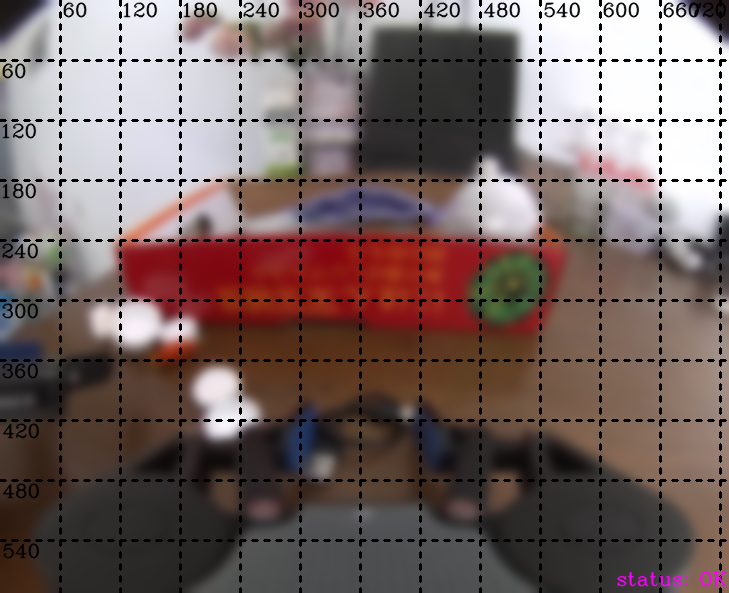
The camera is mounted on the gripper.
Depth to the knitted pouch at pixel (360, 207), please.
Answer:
About 19.9 centimeters
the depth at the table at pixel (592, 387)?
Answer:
About 18.6 centimeters
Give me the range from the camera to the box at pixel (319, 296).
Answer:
About 22.0 centimeters
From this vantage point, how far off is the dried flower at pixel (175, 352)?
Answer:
About 20.0 centimeters
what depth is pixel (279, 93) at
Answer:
About 53.4 centimeters
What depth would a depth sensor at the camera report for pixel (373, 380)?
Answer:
About 19.6 centimeters
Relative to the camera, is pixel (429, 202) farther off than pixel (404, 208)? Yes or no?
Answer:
Yes
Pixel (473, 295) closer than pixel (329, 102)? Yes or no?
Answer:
Yes
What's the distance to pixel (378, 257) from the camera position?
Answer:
About 20.1 centimeters
